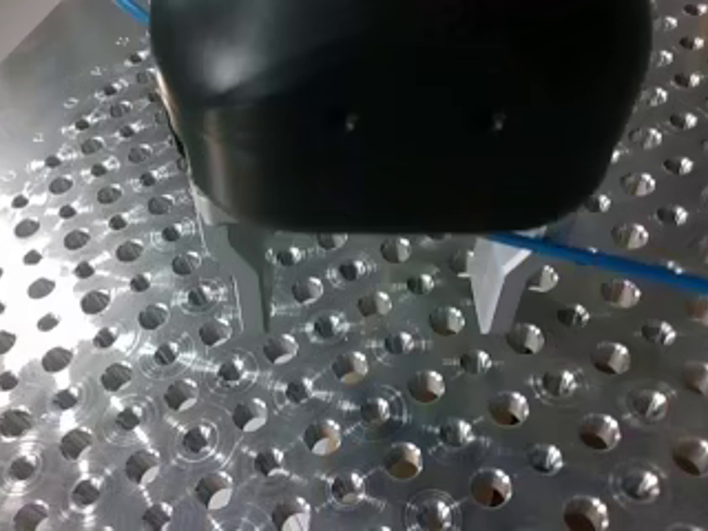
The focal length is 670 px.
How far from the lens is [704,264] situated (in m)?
0.180

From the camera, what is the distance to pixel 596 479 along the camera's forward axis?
0.149 m

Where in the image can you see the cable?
[647, 271]

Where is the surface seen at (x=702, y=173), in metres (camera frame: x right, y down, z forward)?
(0.100, -0.026, 0.199)

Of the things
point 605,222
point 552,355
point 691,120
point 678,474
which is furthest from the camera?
point 691,120

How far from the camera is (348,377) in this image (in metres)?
0.173

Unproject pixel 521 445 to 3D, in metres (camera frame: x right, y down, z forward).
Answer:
(0.038, 0.042, 0.155)

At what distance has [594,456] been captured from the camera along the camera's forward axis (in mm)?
152

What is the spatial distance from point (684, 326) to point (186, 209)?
0.147 meters

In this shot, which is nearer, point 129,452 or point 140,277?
point 129,452

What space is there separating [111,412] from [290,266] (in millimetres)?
63

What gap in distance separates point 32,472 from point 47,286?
0.197 ft

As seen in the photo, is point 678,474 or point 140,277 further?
point 140,277

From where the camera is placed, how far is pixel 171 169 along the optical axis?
228 millimetres

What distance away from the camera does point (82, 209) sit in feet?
0.726

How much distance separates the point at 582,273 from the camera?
18.2cm

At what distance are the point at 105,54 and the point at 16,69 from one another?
3.8cm

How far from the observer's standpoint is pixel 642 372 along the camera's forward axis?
0.536ft
